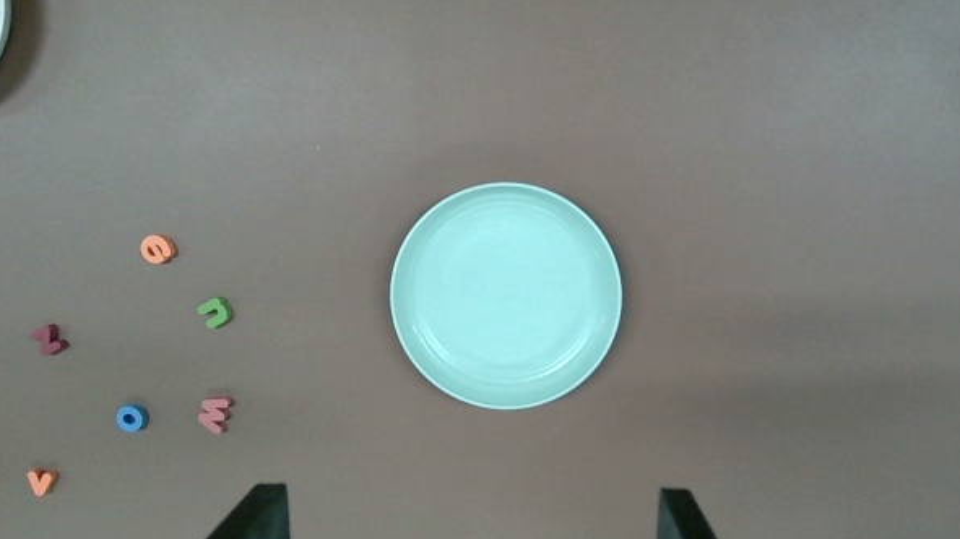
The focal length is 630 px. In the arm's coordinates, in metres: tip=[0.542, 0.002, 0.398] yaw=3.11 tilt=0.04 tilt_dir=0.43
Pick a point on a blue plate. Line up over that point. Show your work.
Blue plate: pixel (507, 280)
Where the gripper would land: (519, 281)
Offset right in the picture ≈ -0.010 m
Offset up in the picture ≈ 0.002 m
Picture right, in the arm's axes = (cos(yaw), sin(yaw)) = (cos(3.11), sin(3.11)) = (-1.000, 0.032)
Picture up, in the arm's axes = (-sin(yaw), cos(yaw)) = (-0.032, -1.000)
Move = offset right × picture right + offset up × picture up = -0.010 × (-1.000, 0.032) + 0.002 × (-0.032, -1.000) = (0.010, -0.002) m
Target = tip + move = (0.542, 0.002) + (0.010, -0.002) = (0.552, 0.000) m
Length of the move = √(0.010² + (-0.002)²) = 0.010 m
Lined up already (within 0.02 m)? 0.010 < 0.02, so yes
